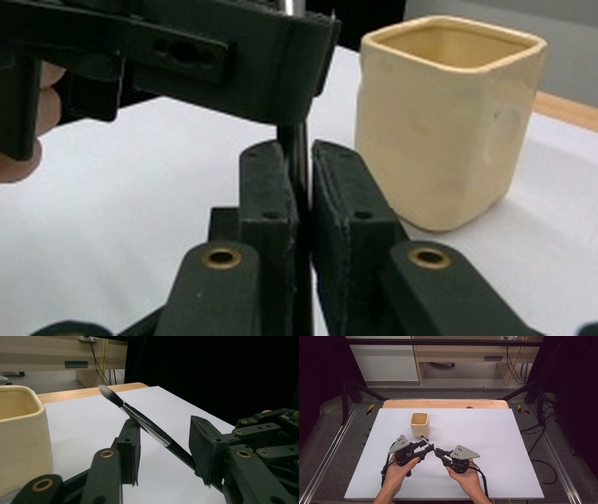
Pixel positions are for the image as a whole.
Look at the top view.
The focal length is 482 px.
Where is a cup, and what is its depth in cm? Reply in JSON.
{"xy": [445, 120], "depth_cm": 25.1}
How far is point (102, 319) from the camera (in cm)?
25.1
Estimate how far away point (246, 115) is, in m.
0.109
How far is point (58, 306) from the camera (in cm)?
26.1
